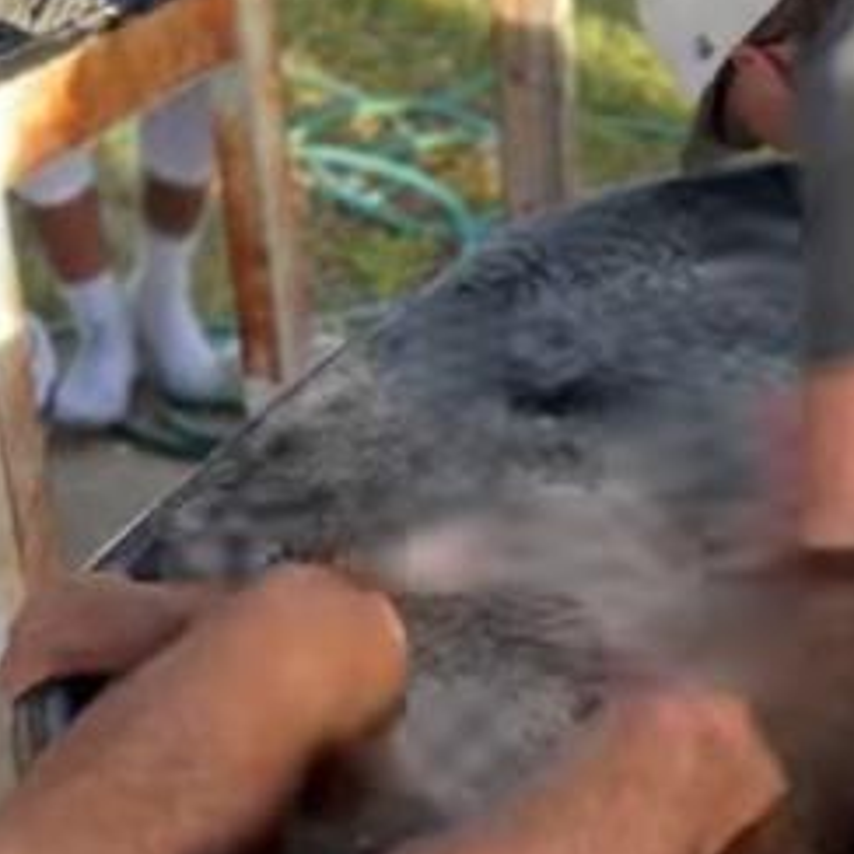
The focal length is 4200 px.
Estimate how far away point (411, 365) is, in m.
3.662
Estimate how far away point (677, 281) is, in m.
3.750
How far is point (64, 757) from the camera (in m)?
3.133
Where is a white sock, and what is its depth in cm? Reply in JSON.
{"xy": [176, 323], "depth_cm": 487.7}
